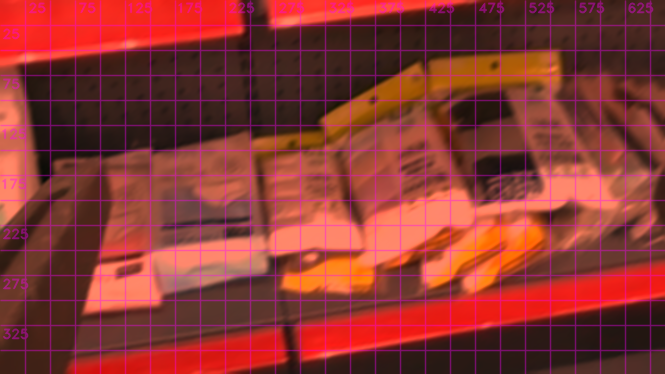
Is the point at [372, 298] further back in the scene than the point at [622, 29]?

no

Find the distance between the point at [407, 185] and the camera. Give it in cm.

Maybe 78.1cm.

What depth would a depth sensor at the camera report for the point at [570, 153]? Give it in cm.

77.9cm from the camera.

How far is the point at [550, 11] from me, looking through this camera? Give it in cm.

Its depth is about 89.8cm.

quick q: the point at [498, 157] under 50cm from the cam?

no

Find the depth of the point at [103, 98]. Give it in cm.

Around 84.2cm.

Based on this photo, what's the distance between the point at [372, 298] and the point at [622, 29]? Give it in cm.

Best guess: 48.8cm.

